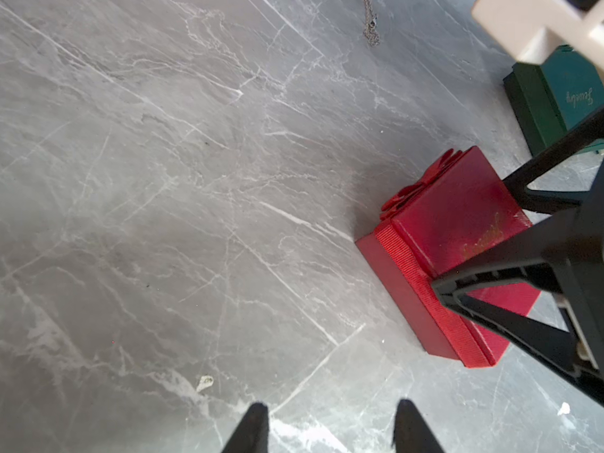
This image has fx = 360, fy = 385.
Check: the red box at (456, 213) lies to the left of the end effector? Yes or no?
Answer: No.
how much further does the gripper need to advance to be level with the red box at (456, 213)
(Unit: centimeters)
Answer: 11.4 cm.
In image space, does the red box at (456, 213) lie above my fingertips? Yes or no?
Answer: Yes.
